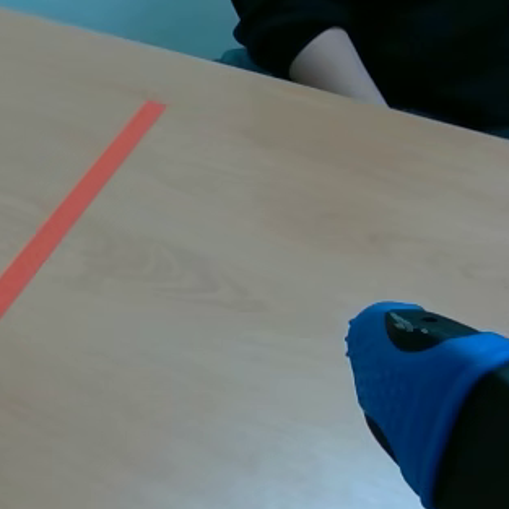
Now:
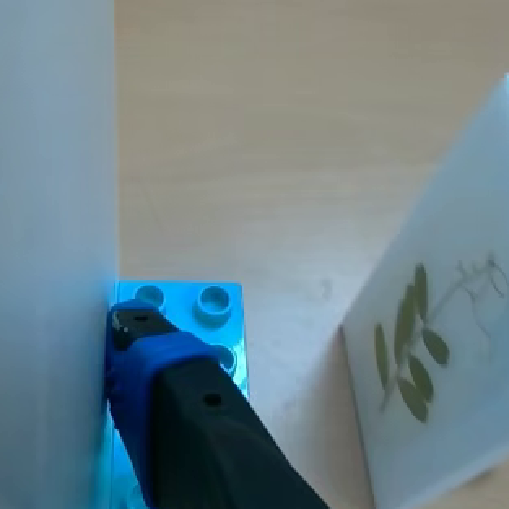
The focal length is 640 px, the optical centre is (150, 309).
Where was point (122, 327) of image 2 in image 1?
on the gripper
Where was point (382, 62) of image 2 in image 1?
out of view
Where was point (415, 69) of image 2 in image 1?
out of view
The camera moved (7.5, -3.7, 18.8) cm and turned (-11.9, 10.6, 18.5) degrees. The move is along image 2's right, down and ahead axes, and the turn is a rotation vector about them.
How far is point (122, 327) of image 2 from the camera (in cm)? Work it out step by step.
Same point in image 1: it moves with the camera, so can't triangulate
Depth ≈ 11.6 cm
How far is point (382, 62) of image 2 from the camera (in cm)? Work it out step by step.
Same point in image 1: out of view, so can't triangulate
Depth ≈ 26.3 cm
